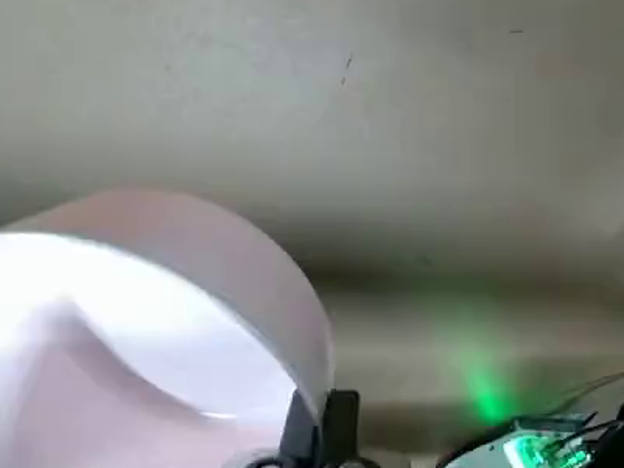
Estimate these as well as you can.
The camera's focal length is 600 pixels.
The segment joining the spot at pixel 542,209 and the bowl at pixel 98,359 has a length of 37.5 centimeters.
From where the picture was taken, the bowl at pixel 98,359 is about 20.3 centimeters away.
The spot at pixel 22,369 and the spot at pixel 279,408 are 7.7 centimeters apart.
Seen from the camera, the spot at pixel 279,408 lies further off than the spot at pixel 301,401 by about 5.8 centimeters.
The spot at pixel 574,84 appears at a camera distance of 38.4 centimeters.
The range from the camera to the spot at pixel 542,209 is 47.2 centimeters.
